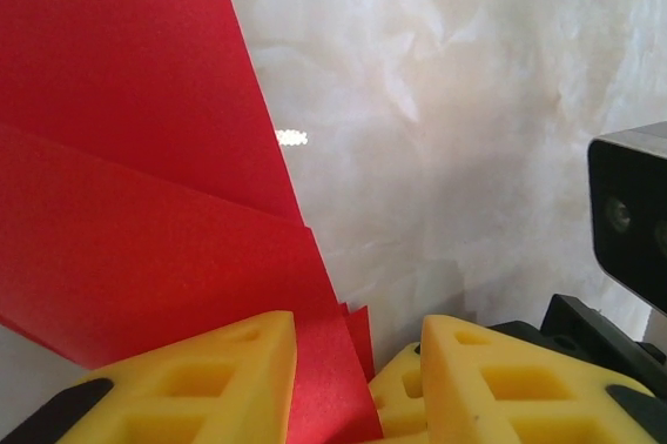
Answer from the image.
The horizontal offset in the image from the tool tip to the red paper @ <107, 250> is 45 mm to the left.
